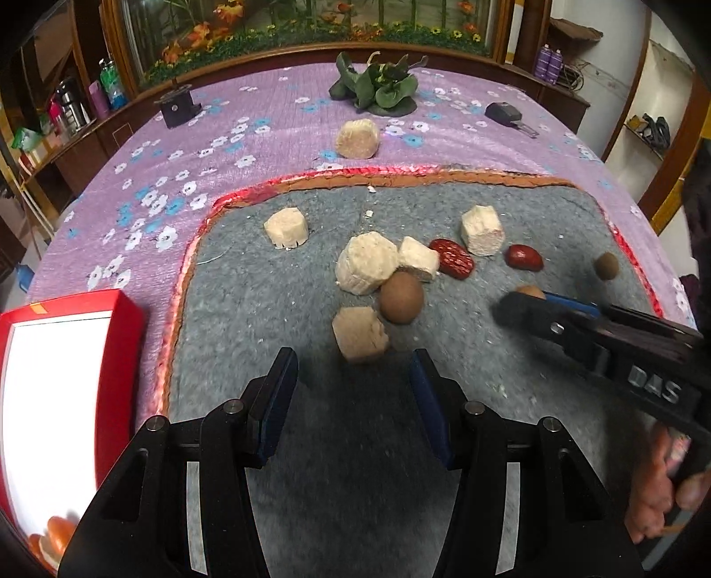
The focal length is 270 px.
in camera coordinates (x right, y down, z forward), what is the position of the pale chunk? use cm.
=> (0.4, 1.9, 12.3)
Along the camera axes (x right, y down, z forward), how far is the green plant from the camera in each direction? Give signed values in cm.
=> (3.6, -26.7, 28.5)
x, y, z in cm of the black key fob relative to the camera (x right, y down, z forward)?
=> (22.3, -26.3, 29.2)
